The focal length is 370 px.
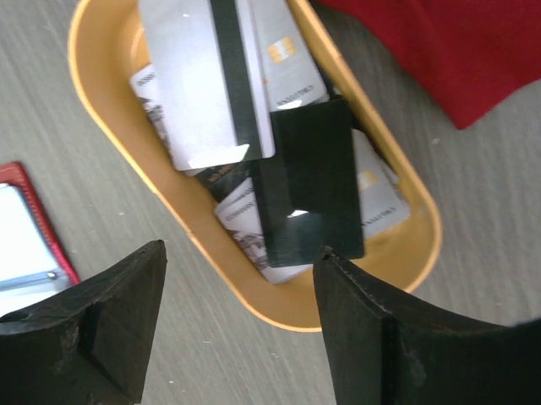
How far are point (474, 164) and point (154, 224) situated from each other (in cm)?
18.3

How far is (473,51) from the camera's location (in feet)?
0.561

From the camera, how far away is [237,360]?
0.255 m

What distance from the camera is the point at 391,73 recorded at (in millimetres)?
183

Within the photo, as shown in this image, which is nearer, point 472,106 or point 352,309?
point 352,309

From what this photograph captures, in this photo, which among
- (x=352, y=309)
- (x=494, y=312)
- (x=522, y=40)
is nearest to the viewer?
(x=352, y=309)

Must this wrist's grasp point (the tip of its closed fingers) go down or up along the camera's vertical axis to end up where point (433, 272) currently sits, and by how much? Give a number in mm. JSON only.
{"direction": "down", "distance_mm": 20}

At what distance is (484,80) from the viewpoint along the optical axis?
174mm

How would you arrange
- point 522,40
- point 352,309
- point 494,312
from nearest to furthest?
point 352,309
point 522,40
point 494,312

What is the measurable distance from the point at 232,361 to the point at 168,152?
0.155 meters

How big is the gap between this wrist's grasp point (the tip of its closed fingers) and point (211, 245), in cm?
4.1

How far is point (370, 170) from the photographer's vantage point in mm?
186

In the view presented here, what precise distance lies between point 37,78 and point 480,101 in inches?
9.27

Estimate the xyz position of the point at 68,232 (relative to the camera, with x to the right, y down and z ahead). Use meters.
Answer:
(-0.135, 0.020, 0.235)

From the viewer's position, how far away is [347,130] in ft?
0.585

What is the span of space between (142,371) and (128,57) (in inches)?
5.87

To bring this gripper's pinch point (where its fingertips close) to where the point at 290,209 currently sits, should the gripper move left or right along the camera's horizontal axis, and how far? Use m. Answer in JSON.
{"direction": "right", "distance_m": 0.024}

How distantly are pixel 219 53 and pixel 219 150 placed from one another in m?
0.047

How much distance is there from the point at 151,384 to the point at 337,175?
21.6 cm

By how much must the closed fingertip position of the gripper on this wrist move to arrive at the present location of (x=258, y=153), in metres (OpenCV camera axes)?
(0.007, -0.044, 0.036)

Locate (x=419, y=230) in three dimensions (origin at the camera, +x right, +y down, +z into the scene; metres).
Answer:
(0.071, 0.014, 0.181)

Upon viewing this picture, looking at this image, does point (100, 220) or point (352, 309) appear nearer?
point (352, 309)

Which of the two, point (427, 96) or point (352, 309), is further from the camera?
point (427, 96)

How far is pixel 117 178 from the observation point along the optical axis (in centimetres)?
21.8

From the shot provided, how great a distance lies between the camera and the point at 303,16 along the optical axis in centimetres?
14.8

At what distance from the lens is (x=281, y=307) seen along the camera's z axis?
0.199 metres

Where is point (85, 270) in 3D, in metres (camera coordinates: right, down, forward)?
(-0.128, 0.047, 0.244)
